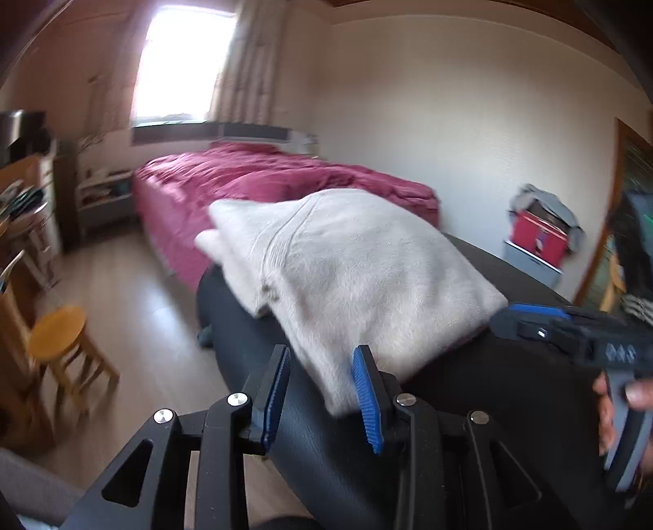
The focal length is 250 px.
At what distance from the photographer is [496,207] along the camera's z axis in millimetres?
1909

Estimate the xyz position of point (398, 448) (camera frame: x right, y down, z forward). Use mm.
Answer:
(23, 49, 61)

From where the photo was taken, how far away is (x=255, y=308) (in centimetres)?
16.2

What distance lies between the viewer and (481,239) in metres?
2.12

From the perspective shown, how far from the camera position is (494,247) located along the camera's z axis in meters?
2.05

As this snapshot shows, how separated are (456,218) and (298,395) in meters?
2.65

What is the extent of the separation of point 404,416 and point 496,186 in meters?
2.63

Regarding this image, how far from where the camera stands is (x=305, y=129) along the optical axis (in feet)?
9.61

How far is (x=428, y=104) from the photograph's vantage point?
196.7 cm

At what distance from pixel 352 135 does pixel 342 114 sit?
346mm

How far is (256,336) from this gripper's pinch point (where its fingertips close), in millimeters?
51

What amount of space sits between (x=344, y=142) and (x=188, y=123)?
1.90 meters

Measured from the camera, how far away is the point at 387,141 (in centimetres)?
245.4

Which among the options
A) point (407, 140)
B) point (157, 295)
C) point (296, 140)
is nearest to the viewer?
point (157, 295)

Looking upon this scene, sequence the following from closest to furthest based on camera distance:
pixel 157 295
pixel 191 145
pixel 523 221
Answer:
pixel 157 295, pixel 523 221, pixel 191 145

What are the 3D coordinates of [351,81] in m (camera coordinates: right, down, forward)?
(0.374, -2.613, 2.391)

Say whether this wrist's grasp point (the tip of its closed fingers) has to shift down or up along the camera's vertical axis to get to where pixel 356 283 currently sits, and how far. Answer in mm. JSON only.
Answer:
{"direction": "up", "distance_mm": 36}

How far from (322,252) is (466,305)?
0.11 meters

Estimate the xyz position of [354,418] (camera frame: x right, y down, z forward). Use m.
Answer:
(0.016, 0.067, 0.114)

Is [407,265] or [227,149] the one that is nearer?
[407,265]

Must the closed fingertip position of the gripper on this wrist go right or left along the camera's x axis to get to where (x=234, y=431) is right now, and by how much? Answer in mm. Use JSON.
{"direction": "left", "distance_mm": 24}

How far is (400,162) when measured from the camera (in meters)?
2.45

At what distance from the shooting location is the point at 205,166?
0.83 m

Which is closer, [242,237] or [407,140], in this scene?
[242,237]

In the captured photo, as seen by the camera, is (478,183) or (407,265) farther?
(478,183)

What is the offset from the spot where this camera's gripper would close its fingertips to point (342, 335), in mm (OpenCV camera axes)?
(11, -10, -3)

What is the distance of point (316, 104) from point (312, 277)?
12.034 ft
